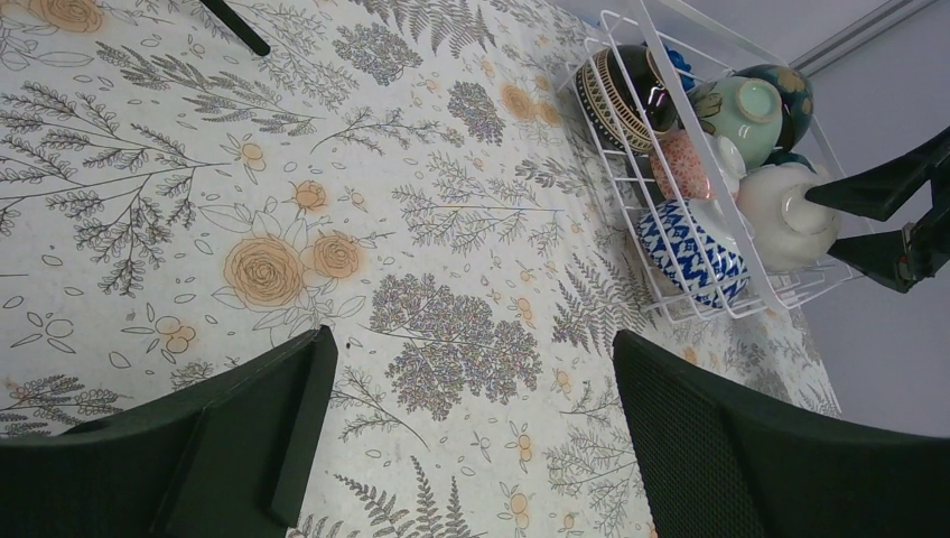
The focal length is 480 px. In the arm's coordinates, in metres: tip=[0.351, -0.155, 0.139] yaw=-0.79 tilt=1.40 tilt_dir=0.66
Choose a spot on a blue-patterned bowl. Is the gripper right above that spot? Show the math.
Blue-patterned bowl: pixel (714, 235)
Spot straight below the gripper: (322, 407)
Gap right in the picture ~ 0.279 m
Gap up in the picture ~ 0.164 m
Picture right, in the arm's axes = (cos(yaw), sin(yaw)) = (cos(-0.79), sin(-0.79)) = (0.704, -0.710)
Picture up, in the arm's axes = (-sin(yaw), cos(yaw)) = (0.710, 0.704)
Move = gap right * picture right + gap up * picture up = 0.279 * (0.704, -0.710) + 0.164 * (0.710, 0.704) = (0.313, -0.083) m
Target = tip + move = (0.351, -0.155) + (0.313, -0.083) = (0.664, -0.238) m
Length of the move = sqrt(0.313**2 + (-0.083)**2) = 0.324 m
Lined up (within 0.02 m)? 0.324 >= 0.02, so no
